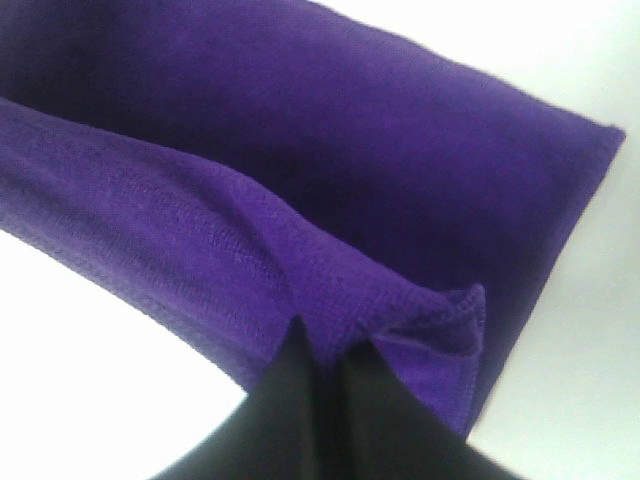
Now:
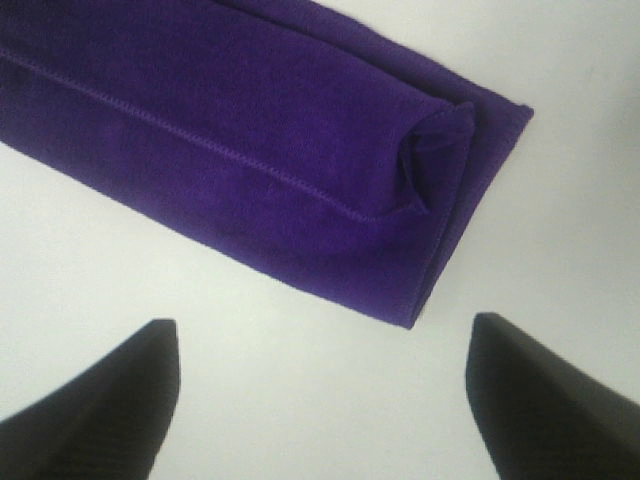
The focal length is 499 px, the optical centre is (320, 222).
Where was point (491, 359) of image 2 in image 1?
on the gripper
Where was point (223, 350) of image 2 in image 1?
hidden
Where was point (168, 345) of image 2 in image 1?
on the gripper
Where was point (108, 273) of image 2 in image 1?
[102, 349]
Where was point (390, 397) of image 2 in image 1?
out of view
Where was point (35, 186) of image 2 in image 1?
[26, 252]
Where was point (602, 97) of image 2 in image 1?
out of view
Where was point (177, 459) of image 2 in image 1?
out of view
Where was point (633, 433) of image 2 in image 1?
on the gripper
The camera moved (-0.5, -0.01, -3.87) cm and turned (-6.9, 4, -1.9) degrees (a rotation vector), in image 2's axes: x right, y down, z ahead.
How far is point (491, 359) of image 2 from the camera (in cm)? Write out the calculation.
Match in image 1: it moves with the camera, so can't triangulate
Depth ≈ 10.6 cm
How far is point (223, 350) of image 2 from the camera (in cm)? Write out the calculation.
Match in image 1: hidden, so can't triangulate
Depth ≈ 26.6 cm
